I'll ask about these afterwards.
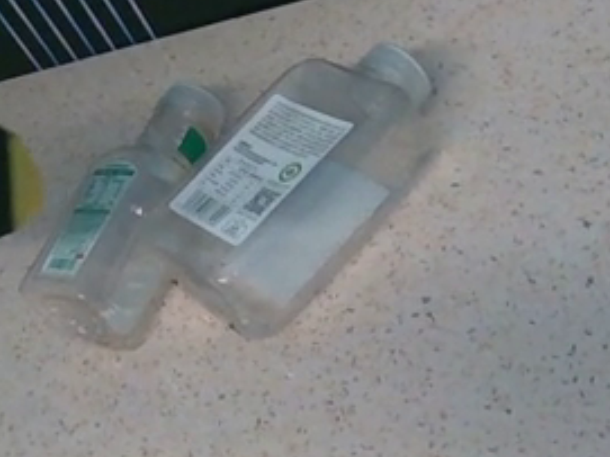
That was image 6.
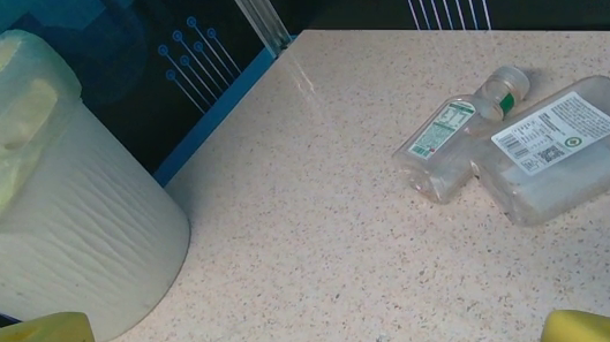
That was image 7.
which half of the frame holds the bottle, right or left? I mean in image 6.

left

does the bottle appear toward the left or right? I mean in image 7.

right

